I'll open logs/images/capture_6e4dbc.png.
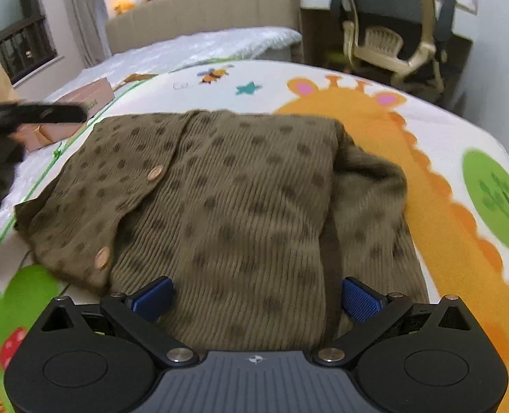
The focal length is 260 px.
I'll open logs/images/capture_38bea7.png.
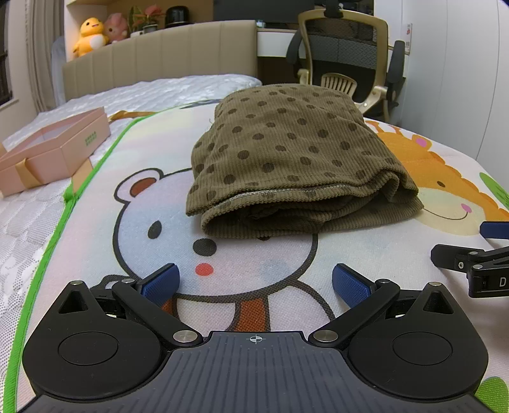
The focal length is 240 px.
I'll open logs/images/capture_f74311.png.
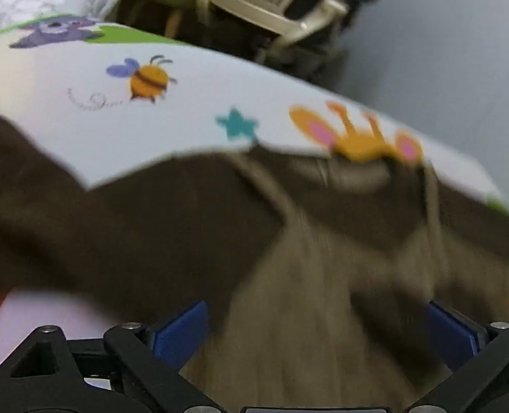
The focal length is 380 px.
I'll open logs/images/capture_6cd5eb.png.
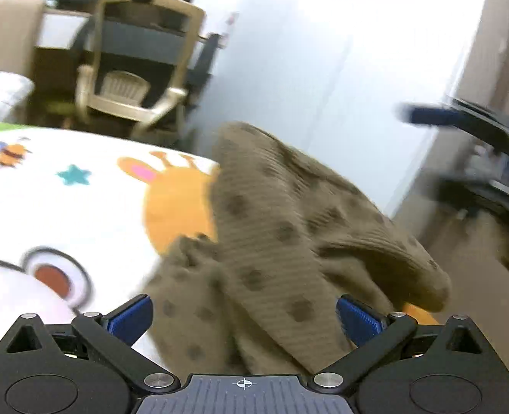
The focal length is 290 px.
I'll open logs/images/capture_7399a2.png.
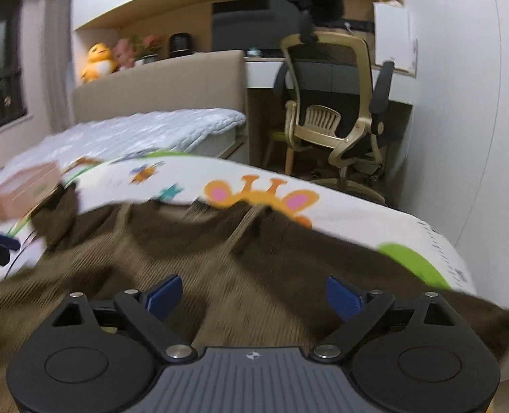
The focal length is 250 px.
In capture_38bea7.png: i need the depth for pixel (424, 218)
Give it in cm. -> 20.4 cm.
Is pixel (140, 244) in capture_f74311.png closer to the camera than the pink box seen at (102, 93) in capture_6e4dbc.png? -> Yes.
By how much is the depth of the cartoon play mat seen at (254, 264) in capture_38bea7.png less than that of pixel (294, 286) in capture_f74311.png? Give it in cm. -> 6.3 cm.
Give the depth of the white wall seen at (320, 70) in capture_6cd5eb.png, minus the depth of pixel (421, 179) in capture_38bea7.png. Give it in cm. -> 64.4 cm.
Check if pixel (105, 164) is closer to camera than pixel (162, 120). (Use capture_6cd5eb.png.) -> Yes.
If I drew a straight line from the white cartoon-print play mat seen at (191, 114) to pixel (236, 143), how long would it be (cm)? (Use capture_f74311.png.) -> 5.4 cm.
